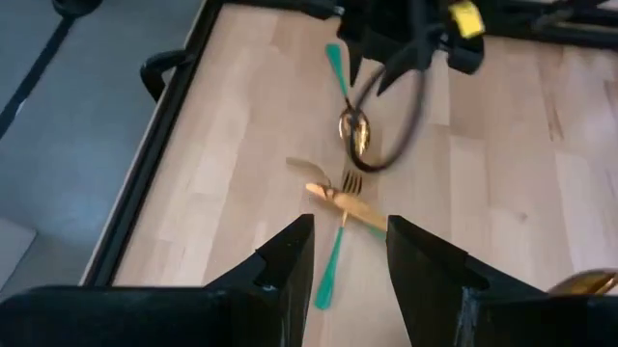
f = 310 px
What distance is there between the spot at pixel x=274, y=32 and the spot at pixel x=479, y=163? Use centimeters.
about 37.1 centimeters
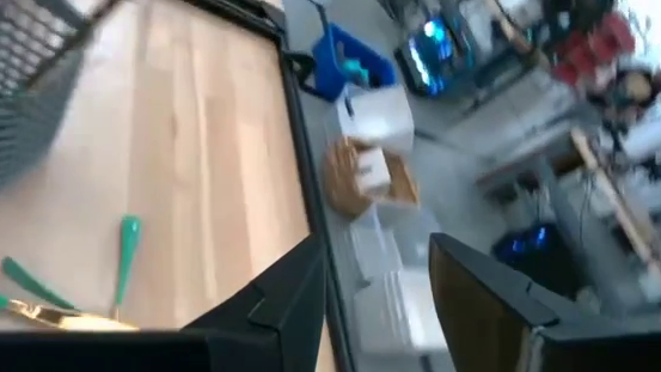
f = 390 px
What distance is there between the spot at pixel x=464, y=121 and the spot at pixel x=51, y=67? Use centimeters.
about 382.8 centimeters
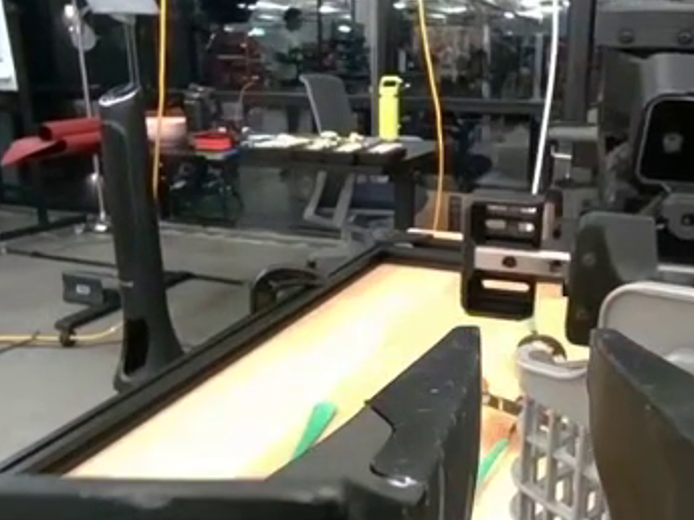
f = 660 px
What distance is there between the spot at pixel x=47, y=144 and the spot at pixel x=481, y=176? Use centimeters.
about 197.5 centimeters
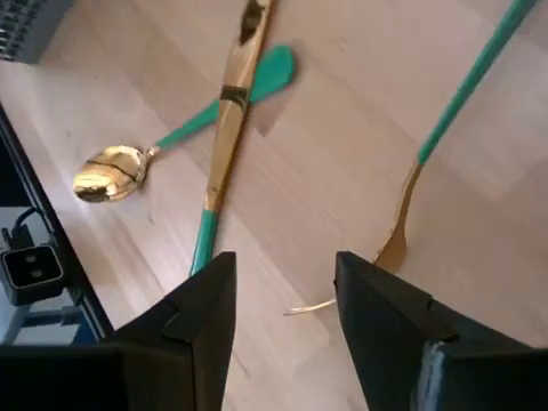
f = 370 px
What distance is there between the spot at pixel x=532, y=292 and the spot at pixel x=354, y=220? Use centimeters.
about 7.1 centimeters
